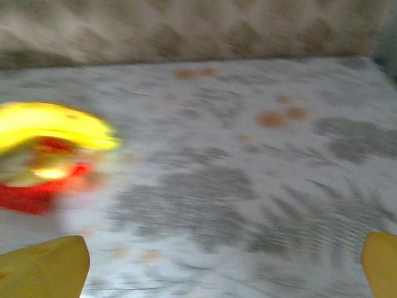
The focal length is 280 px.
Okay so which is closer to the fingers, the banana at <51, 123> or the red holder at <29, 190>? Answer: The red holder.
